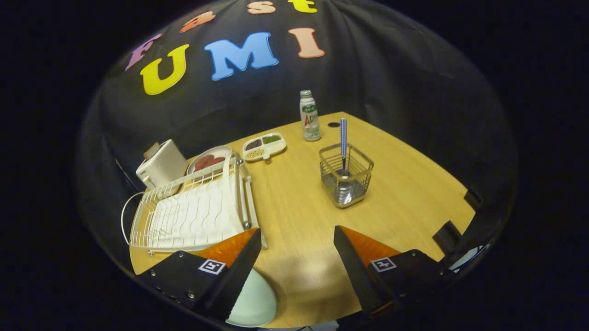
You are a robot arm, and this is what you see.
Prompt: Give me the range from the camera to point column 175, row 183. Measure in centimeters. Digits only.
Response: 33.9

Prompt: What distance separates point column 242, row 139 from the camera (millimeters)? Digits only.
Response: 643

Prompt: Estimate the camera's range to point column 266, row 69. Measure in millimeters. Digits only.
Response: 582

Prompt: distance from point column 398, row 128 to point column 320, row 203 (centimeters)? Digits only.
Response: 77.7

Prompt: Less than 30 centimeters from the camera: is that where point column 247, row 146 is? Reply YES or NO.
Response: NO.

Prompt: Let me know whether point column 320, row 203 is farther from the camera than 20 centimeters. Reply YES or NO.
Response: YES.

